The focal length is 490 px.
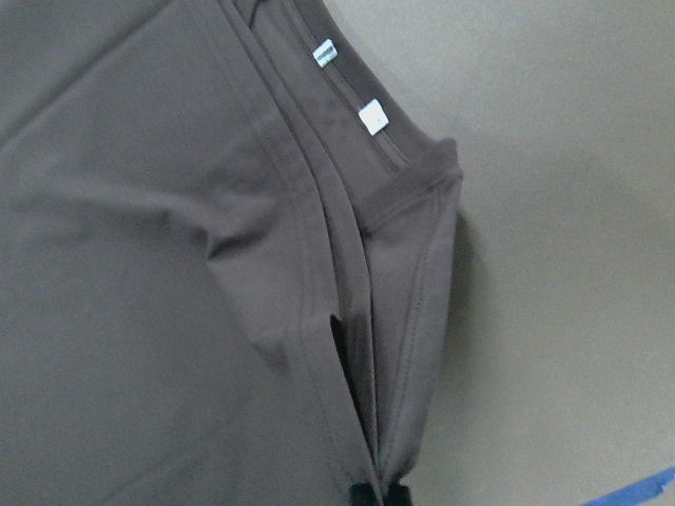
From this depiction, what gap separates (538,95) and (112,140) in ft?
0.90

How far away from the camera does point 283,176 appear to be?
0.30 meters

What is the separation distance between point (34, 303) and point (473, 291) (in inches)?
12.06

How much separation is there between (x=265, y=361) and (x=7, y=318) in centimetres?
20.5

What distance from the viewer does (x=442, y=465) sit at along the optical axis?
0.878 ft

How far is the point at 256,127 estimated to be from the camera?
305 mm

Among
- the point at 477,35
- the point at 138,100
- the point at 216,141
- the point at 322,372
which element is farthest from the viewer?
the point at 138,100

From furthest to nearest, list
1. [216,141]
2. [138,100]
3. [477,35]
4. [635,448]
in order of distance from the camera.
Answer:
[138,100] > [216,141] > [477,35] > [635,448]

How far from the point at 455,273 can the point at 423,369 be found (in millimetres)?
99

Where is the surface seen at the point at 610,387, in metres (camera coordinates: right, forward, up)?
(0.137, 0.246, -0.069)

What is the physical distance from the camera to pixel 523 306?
0.26 m

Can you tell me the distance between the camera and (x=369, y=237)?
27.9cm

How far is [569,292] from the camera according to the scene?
9.92 inches

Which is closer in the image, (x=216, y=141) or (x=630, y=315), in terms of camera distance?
(x=630, y=315)

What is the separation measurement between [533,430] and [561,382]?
0.03 metres

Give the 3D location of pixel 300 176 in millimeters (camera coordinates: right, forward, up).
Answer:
(-24, 298, 46)

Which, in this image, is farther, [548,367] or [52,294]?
[52,294]

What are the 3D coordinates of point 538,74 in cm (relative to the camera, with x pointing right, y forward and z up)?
(10.6, 25.8, 9.4)

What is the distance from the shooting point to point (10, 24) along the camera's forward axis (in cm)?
35.2

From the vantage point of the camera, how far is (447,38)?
0.27m

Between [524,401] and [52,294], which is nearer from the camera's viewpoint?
[524,401]

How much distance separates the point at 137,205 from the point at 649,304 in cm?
30.8

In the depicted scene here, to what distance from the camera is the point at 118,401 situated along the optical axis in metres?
0.33
